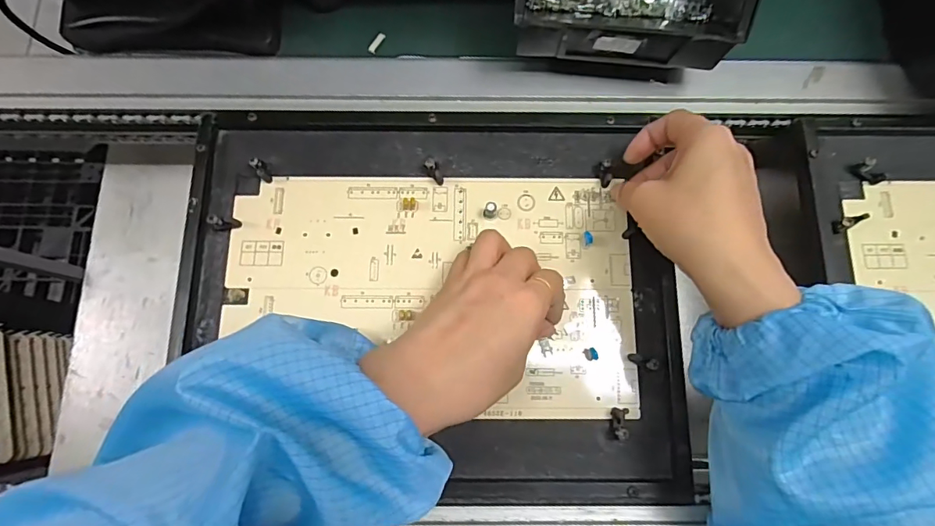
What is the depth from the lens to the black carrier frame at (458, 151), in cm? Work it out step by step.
Opposite edges: (184, 327), (680, 327)
True span parallel to the image plane ≈ 35.4 cm
Span in the image = 680 − 184 = 496 px
Focal length ≈ 470 px
Distance from the camera = focal length × true span ÷ span in the image = 470 × 35.4 ÷ 496 = 33.5 cm
